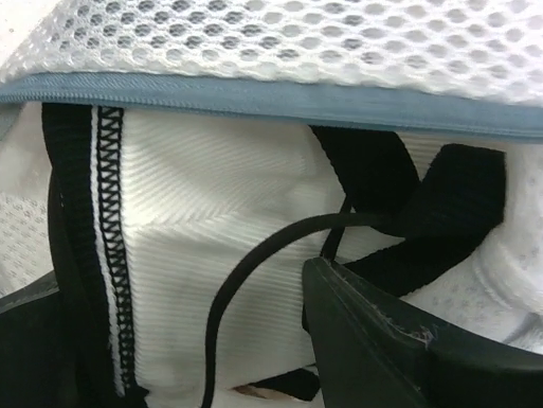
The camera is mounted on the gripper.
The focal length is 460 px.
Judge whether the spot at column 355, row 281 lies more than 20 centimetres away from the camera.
Nope
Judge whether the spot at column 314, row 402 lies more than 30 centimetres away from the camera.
Nope
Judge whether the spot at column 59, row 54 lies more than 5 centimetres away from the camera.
Yep
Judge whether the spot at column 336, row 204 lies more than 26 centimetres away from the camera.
Nope
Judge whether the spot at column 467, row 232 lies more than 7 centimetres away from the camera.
Yep
